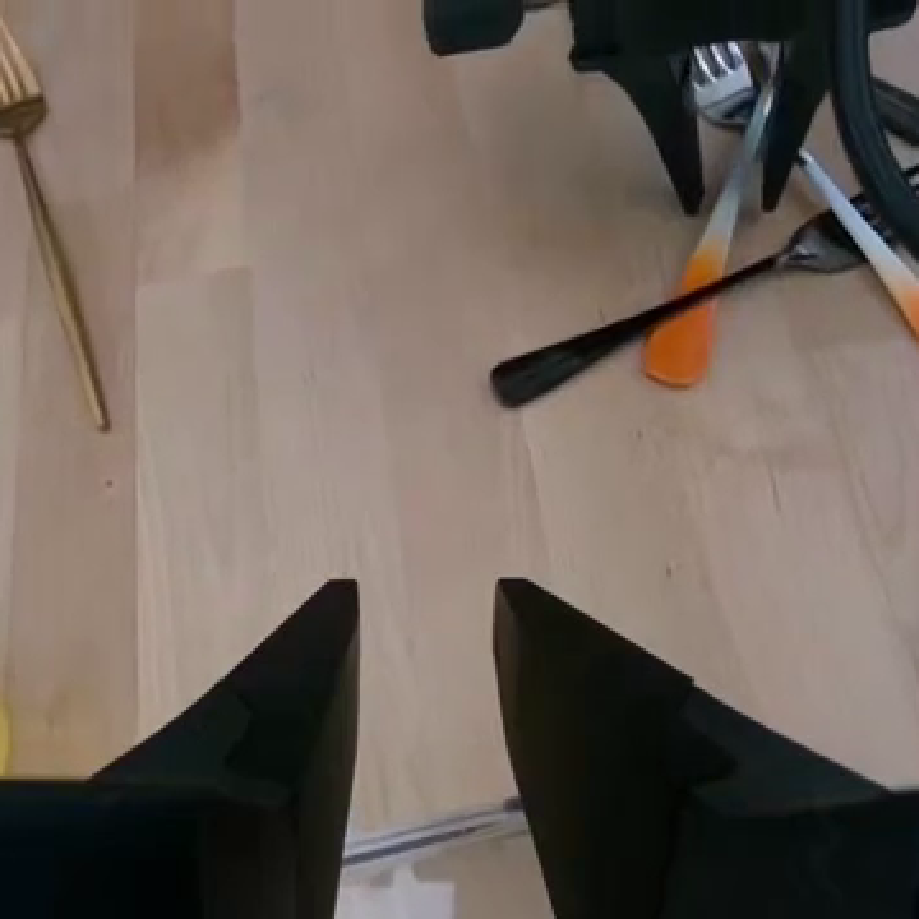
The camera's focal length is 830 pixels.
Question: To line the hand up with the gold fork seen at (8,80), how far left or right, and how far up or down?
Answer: Move 16.8 cm left and 9.5 cm up.

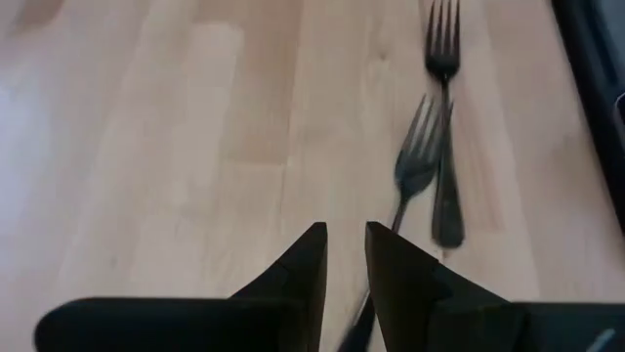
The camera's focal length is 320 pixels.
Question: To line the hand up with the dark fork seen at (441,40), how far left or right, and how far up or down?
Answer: Move 8.1 cm right and 7.2 cm up.

